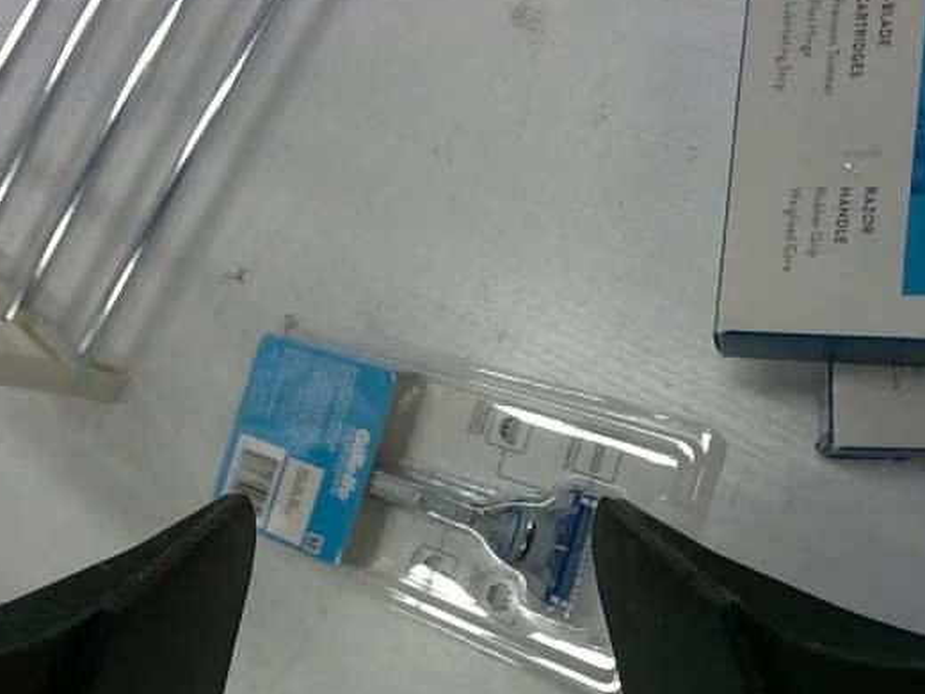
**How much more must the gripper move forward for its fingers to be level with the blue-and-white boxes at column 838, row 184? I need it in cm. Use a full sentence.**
Along where the gripper points, the separation between its tips and the blue-and-white boxes at column 838, row 184 is 7.2 centimetres.

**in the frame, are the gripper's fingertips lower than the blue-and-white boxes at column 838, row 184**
Yes.

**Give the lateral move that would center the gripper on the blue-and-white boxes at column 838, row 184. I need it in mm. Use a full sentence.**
To line the gripper up with the blue-and-white boxes at column 838, row 184, it needs to move 106 millimetres to the right.

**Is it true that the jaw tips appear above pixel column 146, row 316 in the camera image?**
No.

